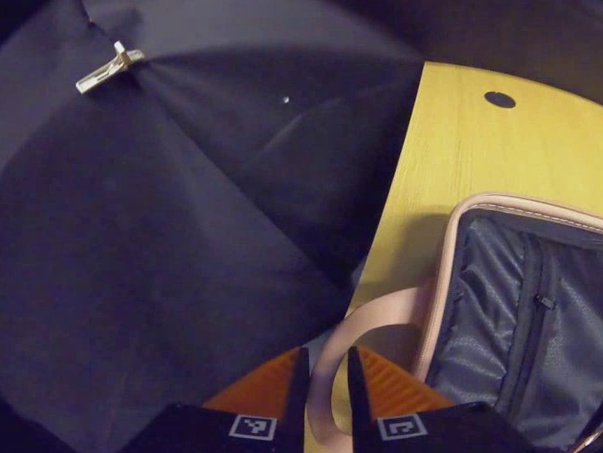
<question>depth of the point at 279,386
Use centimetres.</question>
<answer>8.9 centimetres.</answer>
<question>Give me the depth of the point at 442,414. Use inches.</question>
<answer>2.3 inches.</answer>
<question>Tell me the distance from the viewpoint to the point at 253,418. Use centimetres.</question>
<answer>6.4 centimetres.</answer>
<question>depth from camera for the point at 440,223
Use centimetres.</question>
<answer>22.3 centimetres.</answer>
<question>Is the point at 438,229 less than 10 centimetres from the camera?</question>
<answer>No.</answer>
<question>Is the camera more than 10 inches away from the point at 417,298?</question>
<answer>No.</answer>
